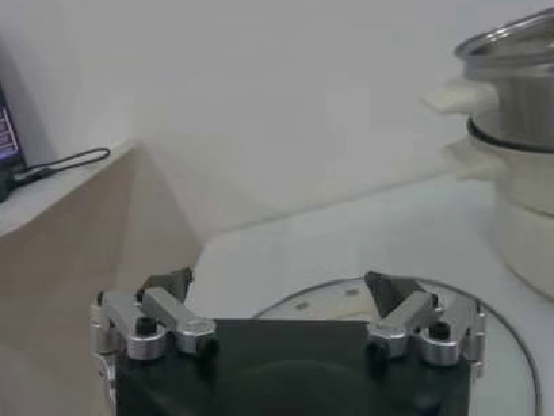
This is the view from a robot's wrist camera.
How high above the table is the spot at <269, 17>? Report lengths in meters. ~0.305m
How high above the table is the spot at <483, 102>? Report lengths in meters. ~0.186m
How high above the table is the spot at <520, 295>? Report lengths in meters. ~0.000m
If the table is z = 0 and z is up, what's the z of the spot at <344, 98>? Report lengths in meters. ~0.156m
